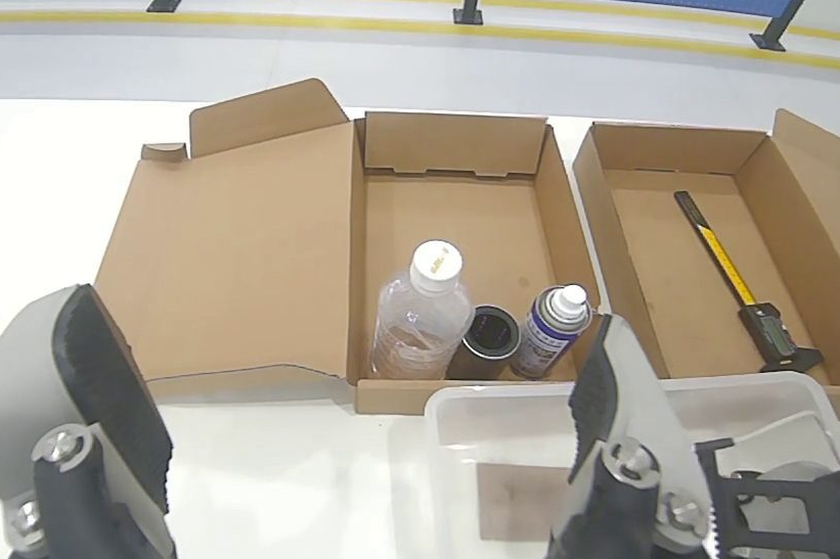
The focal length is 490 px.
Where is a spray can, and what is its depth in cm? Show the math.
Position in the image: (560, 314)
Endpoints: (528, 314), (570, 346)
Apparent size = sqrt((570 - 528)^2 + (346 - 314)^2) = 53 px
True size ≈ 4.0 cm
Distance from the camera = focal length * true size / apparent size = 490 * 4.0 / 53 = 37.0 cm
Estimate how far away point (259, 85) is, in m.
2.022
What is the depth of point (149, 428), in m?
0.111
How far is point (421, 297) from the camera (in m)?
0.320
